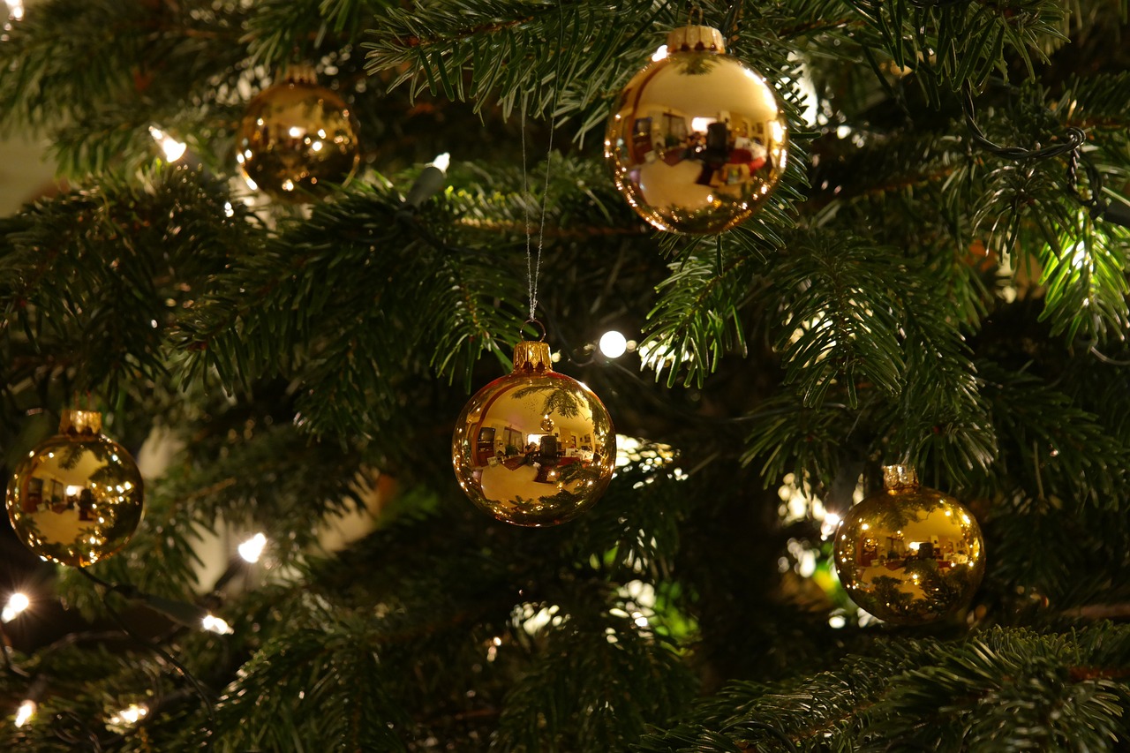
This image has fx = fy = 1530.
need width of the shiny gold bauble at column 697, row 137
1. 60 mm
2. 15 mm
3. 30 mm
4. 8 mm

1

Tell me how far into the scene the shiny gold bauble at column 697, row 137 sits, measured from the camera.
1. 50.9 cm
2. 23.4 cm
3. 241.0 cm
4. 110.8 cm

1

